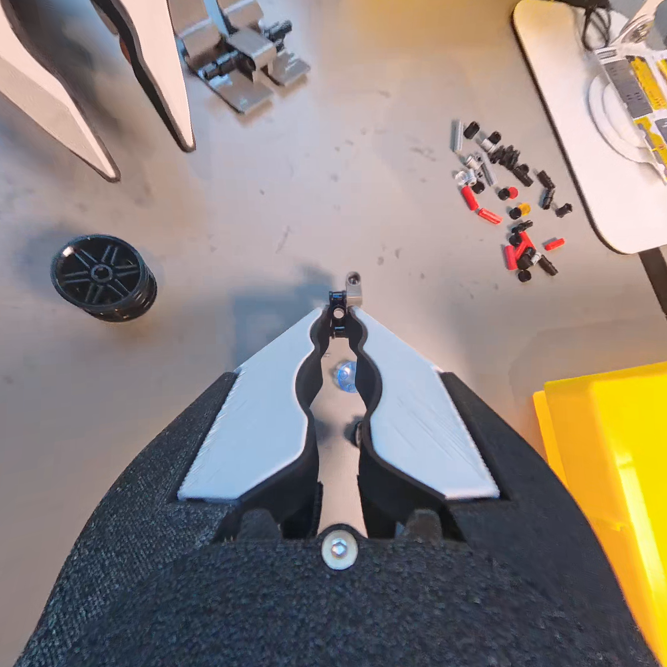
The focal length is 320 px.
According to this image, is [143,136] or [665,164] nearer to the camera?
[143,136]

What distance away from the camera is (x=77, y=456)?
129 mm

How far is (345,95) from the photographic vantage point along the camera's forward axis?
0.662 ft

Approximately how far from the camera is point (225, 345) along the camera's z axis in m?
0.152

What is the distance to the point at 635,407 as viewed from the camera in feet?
0.686

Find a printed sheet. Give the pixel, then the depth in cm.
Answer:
(666,110), 28.8 cm

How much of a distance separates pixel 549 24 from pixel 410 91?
169 mm

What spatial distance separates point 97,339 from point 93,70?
132mm

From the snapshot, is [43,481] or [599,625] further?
[43,481]

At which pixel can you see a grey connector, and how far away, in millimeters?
(352,285), 150 millimeters

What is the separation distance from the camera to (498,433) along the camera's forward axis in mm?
74

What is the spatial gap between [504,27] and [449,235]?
0.658 feet

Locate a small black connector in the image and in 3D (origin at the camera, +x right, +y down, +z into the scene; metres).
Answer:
(337, 313), at (0.002, -0.008, 0.143)

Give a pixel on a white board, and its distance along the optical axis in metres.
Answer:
(600, 189), 0.246 metres

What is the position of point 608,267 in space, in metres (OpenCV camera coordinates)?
(0.206, -0.049, 0.236)

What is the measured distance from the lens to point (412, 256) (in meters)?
0.191

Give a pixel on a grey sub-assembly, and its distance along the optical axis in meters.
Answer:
(236, 52), 0.172 meters

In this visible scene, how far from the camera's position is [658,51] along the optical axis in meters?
0.317

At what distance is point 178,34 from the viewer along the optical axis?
167mm

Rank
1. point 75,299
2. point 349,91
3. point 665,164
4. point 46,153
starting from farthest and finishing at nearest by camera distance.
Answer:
point 665,164 → point 349,91 → point 46,153 → point 75,299

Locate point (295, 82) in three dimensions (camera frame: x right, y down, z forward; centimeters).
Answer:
(-2.1, -14.7, 19.4)

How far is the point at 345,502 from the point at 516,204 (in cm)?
22.1
